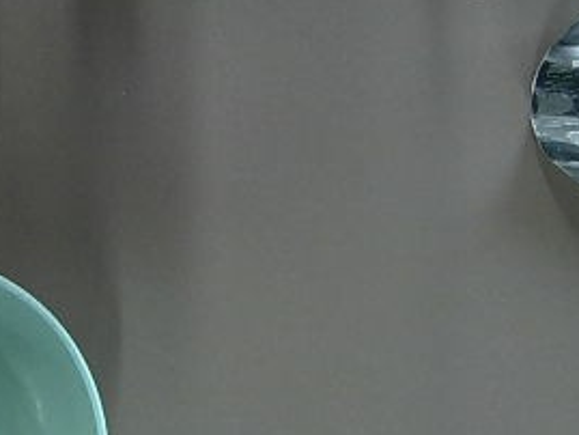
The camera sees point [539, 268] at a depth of 40.2 centimeters.
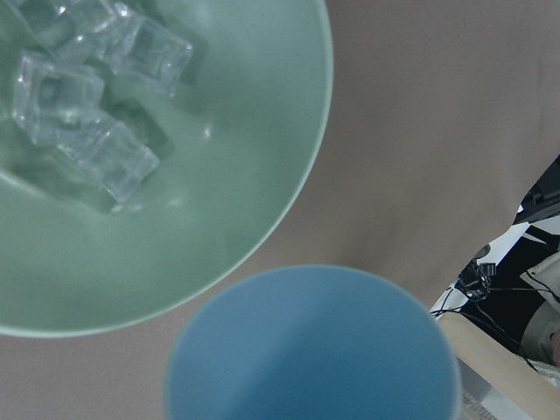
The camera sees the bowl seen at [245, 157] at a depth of 17.3 centimeters.
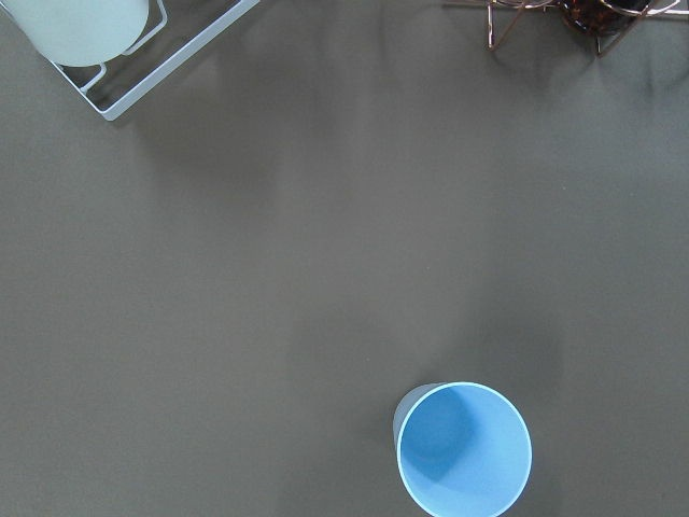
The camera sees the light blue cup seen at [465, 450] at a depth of 34.2 centimeters.
